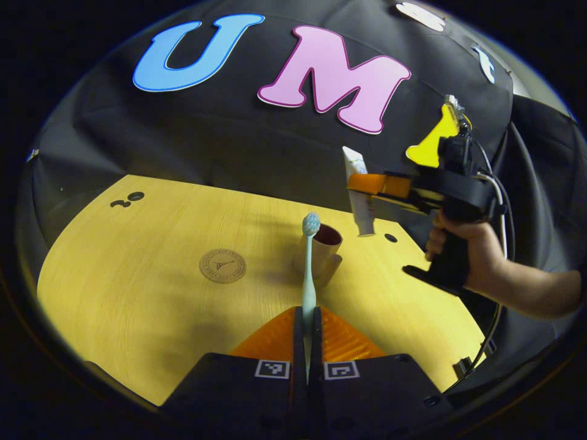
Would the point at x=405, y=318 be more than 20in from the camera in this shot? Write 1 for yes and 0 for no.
0
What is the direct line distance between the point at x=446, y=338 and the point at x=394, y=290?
7.5in
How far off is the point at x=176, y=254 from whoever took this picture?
13.1in
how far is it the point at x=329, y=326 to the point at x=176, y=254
13.5in
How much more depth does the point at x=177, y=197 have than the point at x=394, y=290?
4.9in
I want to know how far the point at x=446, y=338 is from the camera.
9.4in
